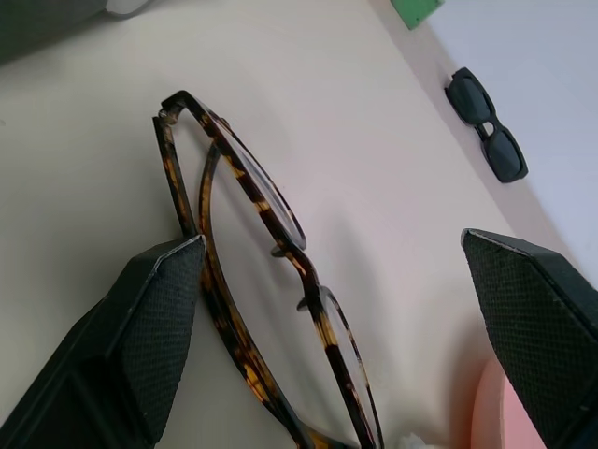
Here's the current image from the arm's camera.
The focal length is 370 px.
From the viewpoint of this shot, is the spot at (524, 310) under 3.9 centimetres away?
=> No.
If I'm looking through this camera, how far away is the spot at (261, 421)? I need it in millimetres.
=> It's roughly 105 millimetres from the lens.
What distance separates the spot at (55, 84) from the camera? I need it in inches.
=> Somewhere near 4.2 inches.
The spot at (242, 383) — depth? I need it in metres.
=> Around 0.107 metres.
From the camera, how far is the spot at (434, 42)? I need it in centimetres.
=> Looks like 51.7 centimetres.
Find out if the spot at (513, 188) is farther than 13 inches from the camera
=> Yes.
